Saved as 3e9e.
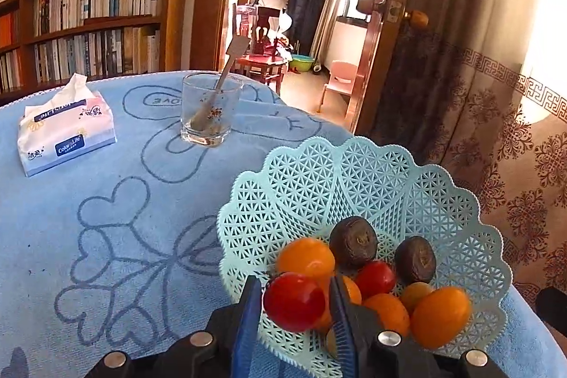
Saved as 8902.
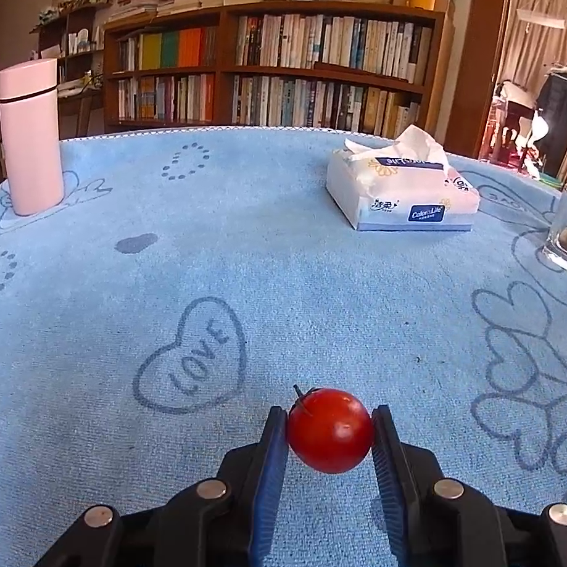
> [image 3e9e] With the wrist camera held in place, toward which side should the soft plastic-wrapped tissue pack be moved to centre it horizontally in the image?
right
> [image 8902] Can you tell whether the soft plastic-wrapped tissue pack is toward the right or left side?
right
